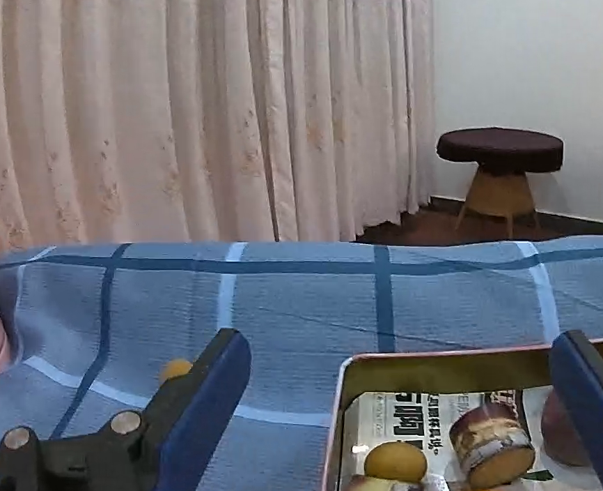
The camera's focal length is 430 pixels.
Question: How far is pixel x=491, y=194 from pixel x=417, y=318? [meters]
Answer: 1.82 meters

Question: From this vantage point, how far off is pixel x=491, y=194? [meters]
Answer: 1.86 meters

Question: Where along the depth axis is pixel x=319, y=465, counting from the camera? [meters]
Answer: 0.20 meters

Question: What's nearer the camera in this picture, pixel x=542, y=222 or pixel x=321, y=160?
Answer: Pixel x=321, y=160

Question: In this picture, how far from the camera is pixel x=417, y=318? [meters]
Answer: 0.26 meters

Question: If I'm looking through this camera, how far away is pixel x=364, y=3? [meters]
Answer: 1.75 meters

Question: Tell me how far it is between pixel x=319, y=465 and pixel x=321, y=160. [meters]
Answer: 1.57 meters

